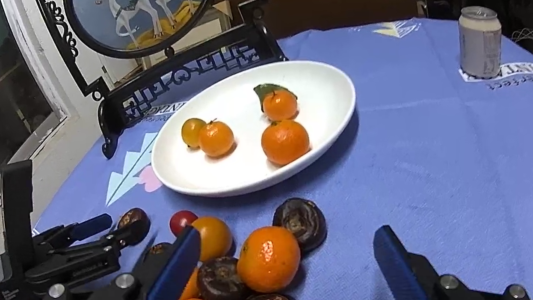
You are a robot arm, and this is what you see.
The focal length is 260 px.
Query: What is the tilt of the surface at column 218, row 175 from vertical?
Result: 88 deg
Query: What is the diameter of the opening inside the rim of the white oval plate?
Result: 25 centimetres
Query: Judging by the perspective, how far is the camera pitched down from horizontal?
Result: 37 deg
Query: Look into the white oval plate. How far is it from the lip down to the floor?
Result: 3 centimetres
